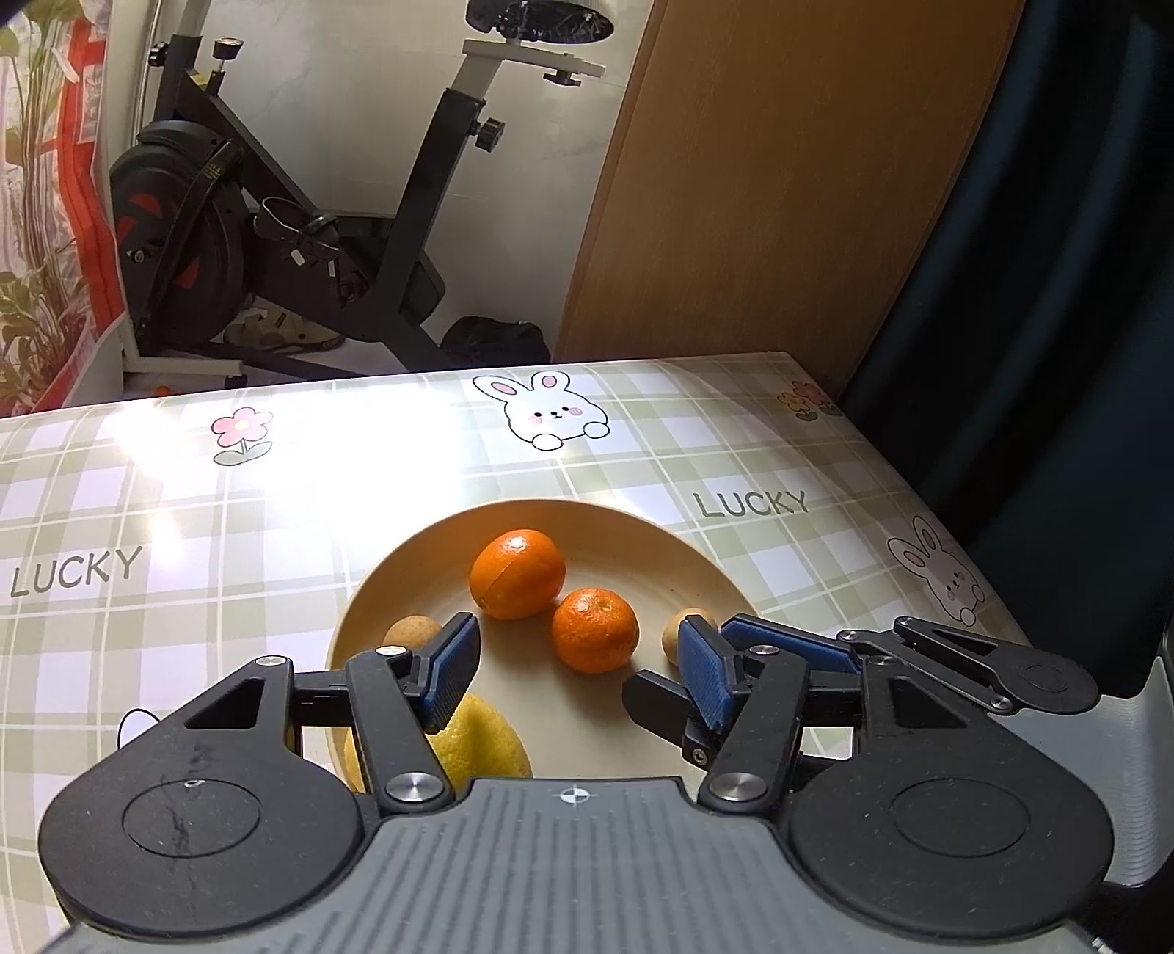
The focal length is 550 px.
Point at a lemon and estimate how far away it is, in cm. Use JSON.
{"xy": [478, 743], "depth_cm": 15.0}
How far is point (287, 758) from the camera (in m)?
0.061
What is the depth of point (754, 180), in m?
0.401
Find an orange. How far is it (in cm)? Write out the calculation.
Position in the image: (515, 577)
Edges: (476, 602), (557, 548)
Apparent size = √((557 − 476)² + (602 − 548)²) = 97 px
True size ≈ 4.1 cm
Distance from the camera = focal length × true size / apparent size = 550 × 4.1 / 97 = 23.2 cm
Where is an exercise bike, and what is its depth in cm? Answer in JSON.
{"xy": [213, 227], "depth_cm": 73.3}
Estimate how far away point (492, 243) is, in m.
1.088
